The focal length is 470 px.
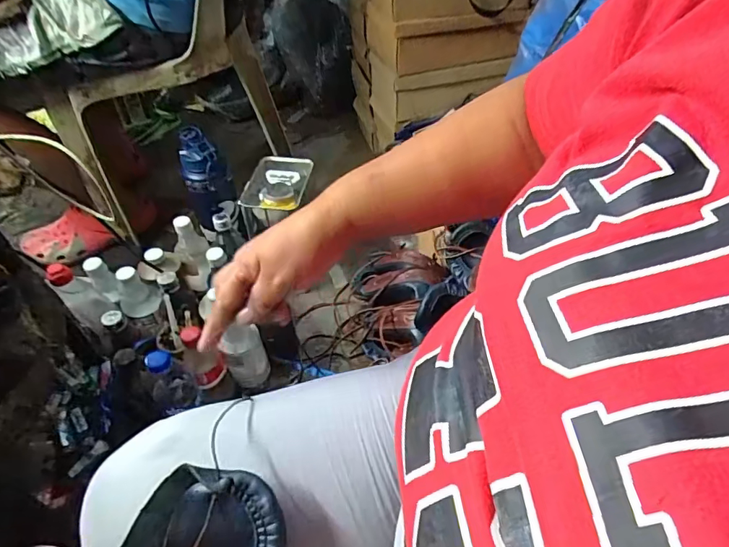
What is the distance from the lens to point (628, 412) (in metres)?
0.134

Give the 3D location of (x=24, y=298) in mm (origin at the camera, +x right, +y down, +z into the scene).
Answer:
(-422, 32, 622)

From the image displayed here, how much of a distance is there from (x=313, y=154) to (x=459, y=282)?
2.801 feet

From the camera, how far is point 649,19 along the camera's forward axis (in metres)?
0.186

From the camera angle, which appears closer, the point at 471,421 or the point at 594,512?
the point at 594,512

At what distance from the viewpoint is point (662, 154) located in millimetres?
158

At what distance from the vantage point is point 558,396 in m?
0.152

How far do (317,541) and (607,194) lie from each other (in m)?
0.283

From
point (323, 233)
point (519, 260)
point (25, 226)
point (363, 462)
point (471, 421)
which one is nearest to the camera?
point (519, 260)

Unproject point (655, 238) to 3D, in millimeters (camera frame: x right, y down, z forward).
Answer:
(98, -12, 151)

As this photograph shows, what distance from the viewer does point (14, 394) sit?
0.546 metres

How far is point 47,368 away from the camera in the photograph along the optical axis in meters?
0.575

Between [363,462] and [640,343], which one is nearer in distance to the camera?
[640,343]

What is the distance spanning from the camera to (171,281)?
2.619 feet

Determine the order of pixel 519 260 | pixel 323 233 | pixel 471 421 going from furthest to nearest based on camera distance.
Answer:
pixel 323 233, pixel 471 421, pixel 519 260

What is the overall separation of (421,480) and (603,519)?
0.108 meters

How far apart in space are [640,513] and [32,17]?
0.947 m

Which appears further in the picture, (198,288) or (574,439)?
(198,288)

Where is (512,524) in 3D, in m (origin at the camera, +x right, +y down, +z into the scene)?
(0.052, 0.088, 0.162)

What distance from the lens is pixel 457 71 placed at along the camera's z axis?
1.030 metres

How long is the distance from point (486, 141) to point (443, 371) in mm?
192

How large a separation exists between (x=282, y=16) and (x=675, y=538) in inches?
56.76

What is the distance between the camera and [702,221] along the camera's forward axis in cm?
14.6
